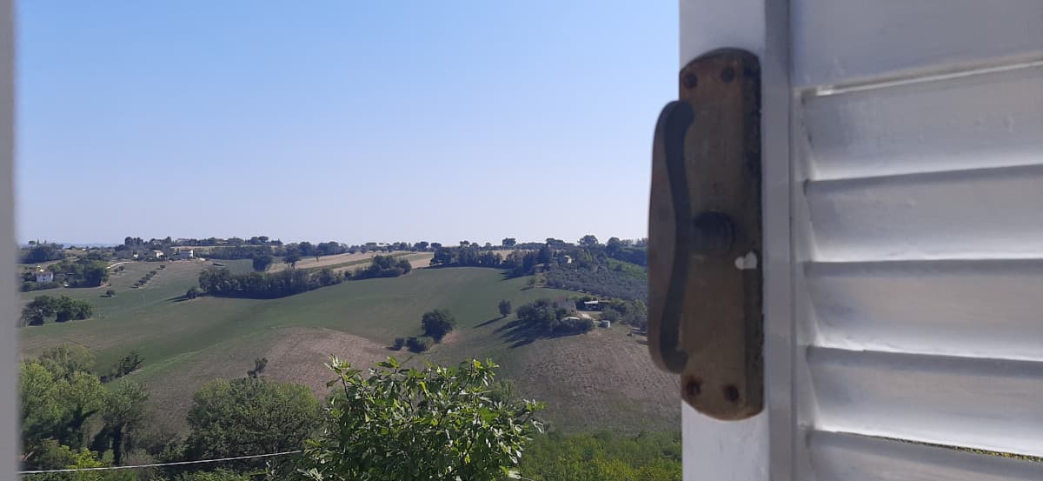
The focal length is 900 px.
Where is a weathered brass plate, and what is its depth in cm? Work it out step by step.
Location: (708, 237)
Opposite edges: (711, 52), (711, 416)
Size in pixels = 416 - 52 = 364 px
Physical size: about 15.4 cm
Distance from the camera = focal length * physical size / size in pixels = 900 * 15.4 / 364 = 38.1 cm
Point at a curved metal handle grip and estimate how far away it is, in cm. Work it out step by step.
Location: (681, 223)
Opposite edges: (674, 100), (674, 371)
Size in pixels = 371 - 100 = 271 px
Physical size: about 11.5 cm
Distance from the camera = focal length * physical size / size in pixels = 900 * 11.5 / 271 = 38.2 cm
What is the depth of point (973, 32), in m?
0.380
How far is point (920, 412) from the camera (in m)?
0.381
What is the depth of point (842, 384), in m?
0.383
